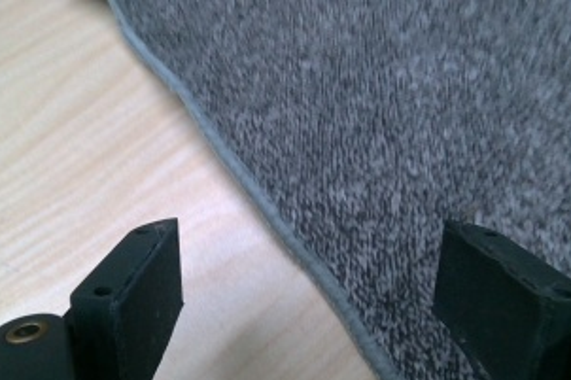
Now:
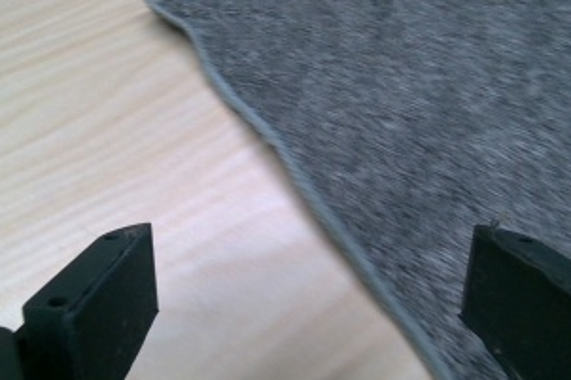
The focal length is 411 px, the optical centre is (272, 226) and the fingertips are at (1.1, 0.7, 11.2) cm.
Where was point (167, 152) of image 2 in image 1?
[95, 167]
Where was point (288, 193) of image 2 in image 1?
[229, 196]
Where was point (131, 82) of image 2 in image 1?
[57, 95]
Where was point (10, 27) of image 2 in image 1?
out of view
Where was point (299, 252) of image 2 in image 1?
[242, 264]
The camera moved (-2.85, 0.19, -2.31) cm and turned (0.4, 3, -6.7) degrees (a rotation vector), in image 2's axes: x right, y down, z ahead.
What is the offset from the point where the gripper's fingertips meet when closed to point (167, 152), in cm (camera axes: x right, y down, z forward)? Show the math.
Same point in image 1: (95, 167)
Lens distortion: small
With the camera's turn undone = (95, 167) rotated by (-0.4, -3, 6.7) degrees = (77, 147)
Disparity in x = 77 − 167 = -90 px
Pixels from centre = 77 − 272 = -195 px
Depth = (focal length × move right − pixels from centre × move ahead) ÷ disparity = (411 × (-2.85) − (-195) × (-2.31)) ÷ (-90) = (-1171.35 − 450.45) ÷ (-90) = -1621.8 ÷ (-90) = 18.0 cm
Right of the camera = (x − centre x) × depth ÷ focal length = (167 − 272) × 18.0 ÷ 411 = -4.6 cm
Down from the camera = (y − centre y) × depth ÷ focal length = (152 − 226) × 18.0 ÷ 411 = -3.2 cm
From the fingertips = (right, down, depth) − fingertips = (-4.6, -3.2, 18.0) − (1.1, 0.7, 11.2) = (-5.7, -3.9, 6.8) cm
Would the fingertips close on that exact spot? no
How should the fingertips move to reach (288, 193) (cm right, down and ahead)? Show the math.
Same point in image 1: (229, 196)
Lens distortion: small
With the camera's turn undone = (229, 196) rotated by (-0.4, -3, 6.7) degrees = (211, 193)
Disparity in x = 211 − 288 = -77 px
Pixels from centre = 211 − 272 = -61 px
Depth = (focal length × move right − pixels from centre × move ahead) ÷ disparity = (411 × (-2.85) − (-61) × (-2.31)) ÷ (-77) = (-1171.35 − 140.91) ÷ (-77) = -1312.26 ÷ (-77) = 17.0 cm
Right of the camera = (x − centre x) × depth ÷ focal length = (288 − 272) × 17.0 ÷ 411 = 0.7 cm
Down from the camera = (y − centre y) × depth ÷ focal length = (193 − 226) × 17.0 ÷ 411 = -1.4 cm
From the fingertips = (right, down, depth) − fingertips = (0.7, -1.4, 17.0) − (1.1, 0.7, 11.2) = (-0.4, -2.1, 5.8) cm
Would the fingertips close on that exact spot? no
